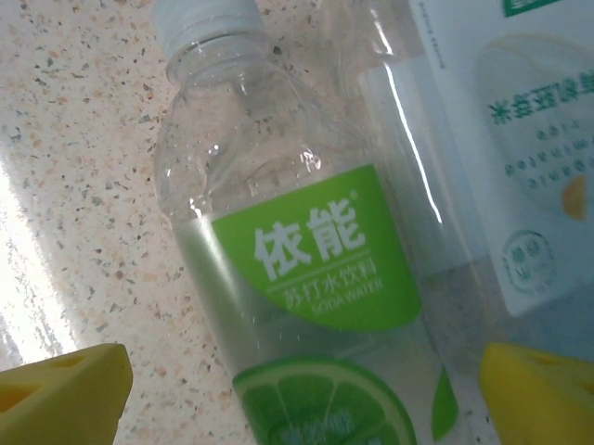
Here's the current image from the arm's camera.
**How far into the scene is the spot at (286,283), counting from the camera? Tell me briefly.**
The estimated depth of the spot at (286,283) from the camera is 0.085 m.

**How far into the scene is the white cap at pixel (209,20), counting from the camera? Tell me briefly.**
The estimated depth of the white cap at pixel (209,20) from the camera is 0.097 m.

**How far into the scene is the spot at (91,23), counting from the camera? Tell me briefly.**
The estimated depth of the spot at (91,23) from the camera is 0.134 m.

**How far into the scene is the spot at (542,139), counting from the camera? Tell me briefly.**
The estimated depth of the spot at (542,139) from the camera is 0.095 m.

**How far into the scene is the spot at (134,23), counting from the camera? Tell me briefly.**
The estimated depth of the spot at (134,23) from the camera is 0.136 m.

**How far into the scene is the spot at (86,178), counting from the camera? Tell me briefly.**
The estimated depth of the spot at (86,178) from the camera is 0.135 m.

